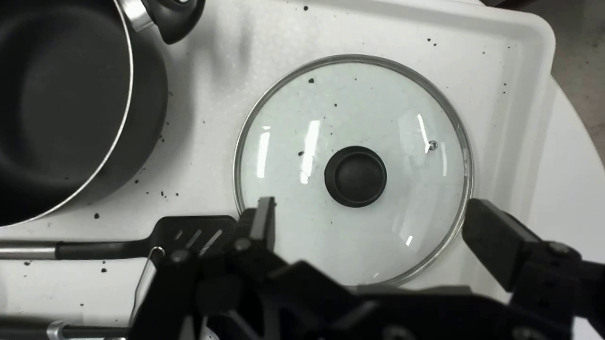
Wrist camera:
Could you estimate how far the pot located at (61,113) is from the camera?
About 385 mm.

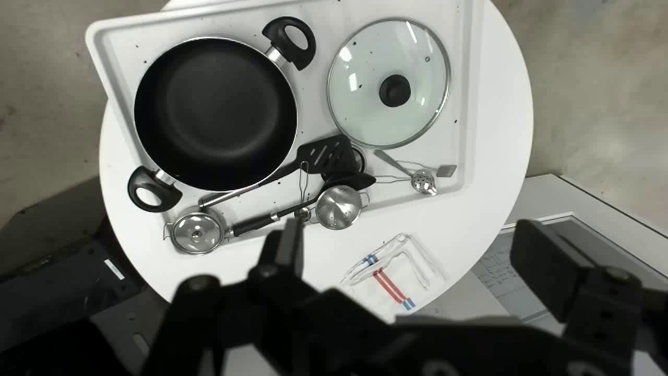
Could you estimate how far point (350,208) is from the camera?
About 797 mm.

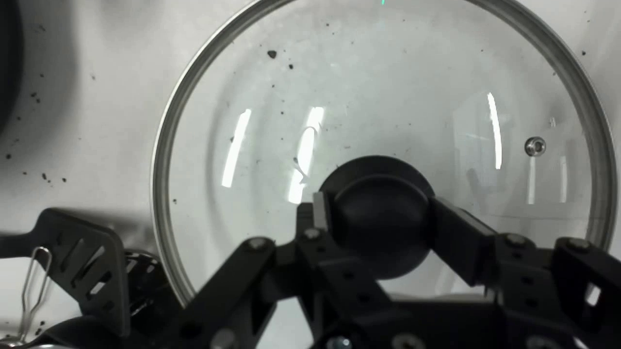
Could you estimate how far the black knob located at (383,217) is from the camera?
About 145 mm.

